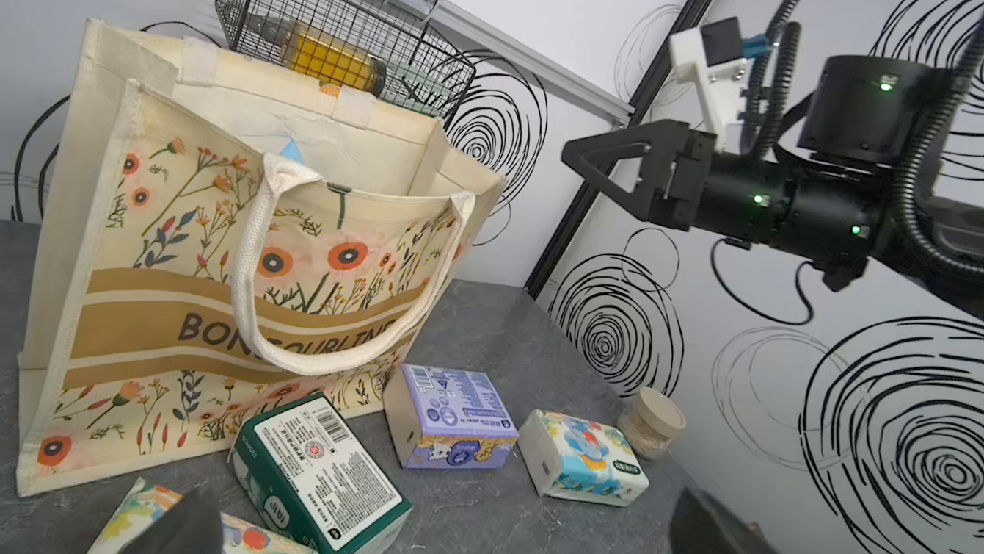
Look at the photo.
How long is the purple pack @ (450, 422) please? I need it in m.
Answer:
0.146
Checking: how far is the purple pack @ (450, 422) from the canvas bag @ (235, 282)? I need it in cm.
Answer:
31.8
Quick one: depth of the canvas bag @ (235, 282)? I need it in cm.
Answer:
30.7
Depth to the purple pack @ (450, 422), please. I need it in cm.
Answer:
54.1
